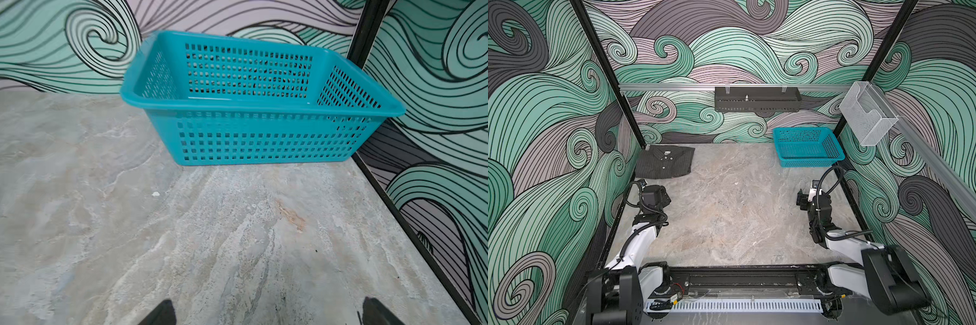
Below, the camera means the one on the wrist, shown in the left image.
**For a 20 cm opening, is the teal basket at column 264, row 145 narrow enough? (yes/no)**
No

**Tell me the distance from the viewpoint to the teal basket at column 264, row 145.**
29.8 cm

